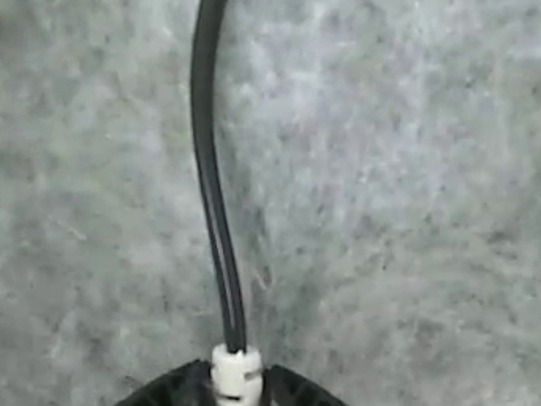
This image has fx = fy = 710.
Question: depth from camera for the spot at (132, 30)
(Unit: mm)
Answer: 119 mm.

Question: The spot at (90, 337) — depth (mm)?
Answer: 130 mm.

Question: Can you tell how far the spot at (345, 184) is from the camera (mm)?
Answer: 121 mm.

